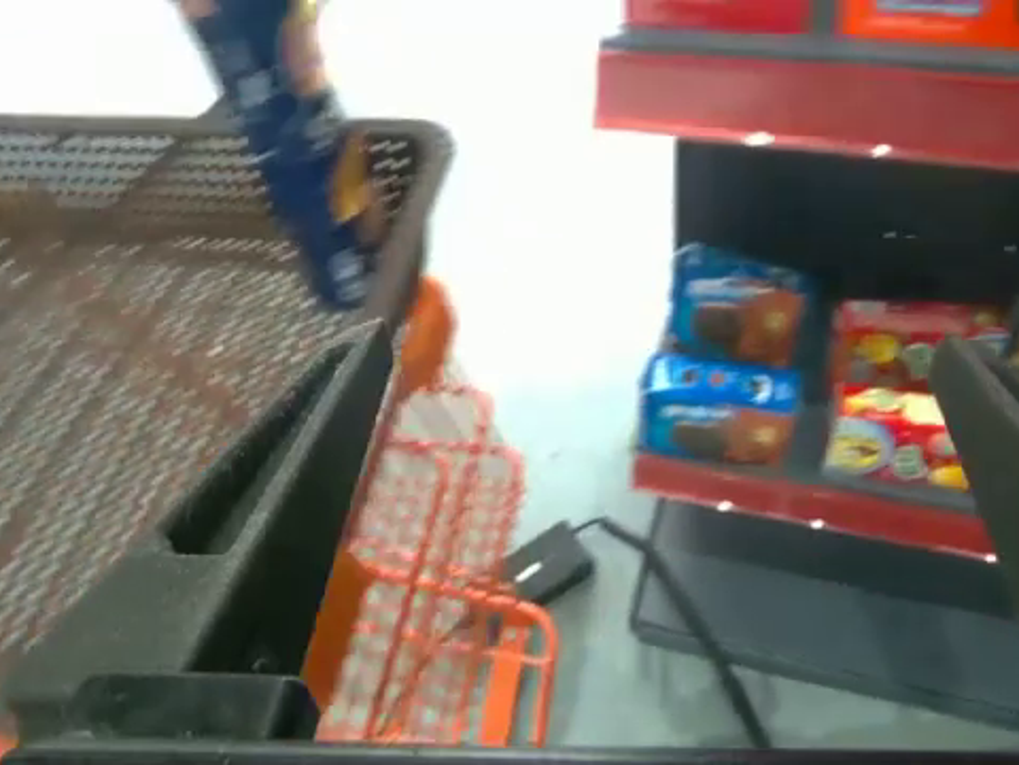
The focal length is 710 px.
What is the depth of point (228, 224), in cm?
47.1
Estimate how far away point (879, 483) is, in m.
0.67
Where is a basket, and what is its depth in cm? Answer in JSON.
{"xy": [126, 326], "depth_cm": 46.0}
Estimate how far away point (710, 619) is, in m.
1.07
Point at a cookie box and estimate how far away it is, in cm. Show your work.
Location: (720, 406)
Edges: (642, 400), (793, 423)
Apparent size = sqrt((793 - 642)^2 + (423 - 400)^2) = 153 px
Real size ≈ 13.4 cm
Distance from the camera = focal length * real size / apparent size = 710 * 13.4 / 153 = 62.2 cm
